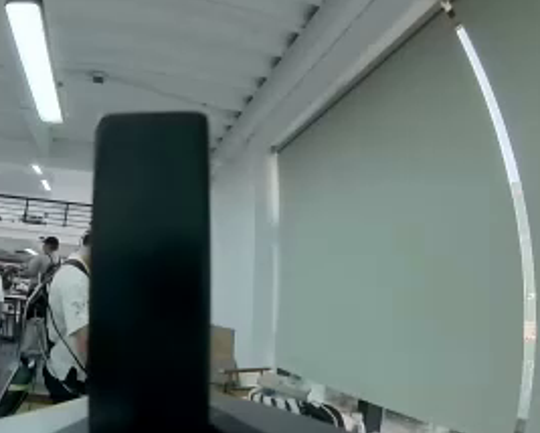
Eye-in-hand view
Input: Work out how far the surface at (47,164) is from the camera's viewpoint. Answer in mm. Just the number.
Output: 2800
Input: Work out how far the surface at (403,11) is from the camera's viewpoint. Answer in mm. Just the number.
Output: 1445
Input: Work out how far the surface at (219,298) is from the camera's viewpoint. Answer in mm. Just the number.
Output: 3059
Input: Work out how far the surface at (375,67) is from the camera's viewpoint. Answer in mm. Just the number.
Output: 1805
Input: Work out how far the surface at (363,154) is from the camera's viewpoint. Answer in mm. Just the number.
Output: 1871
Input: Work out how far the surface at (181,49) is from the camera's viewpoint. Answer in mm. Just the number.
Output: 2006
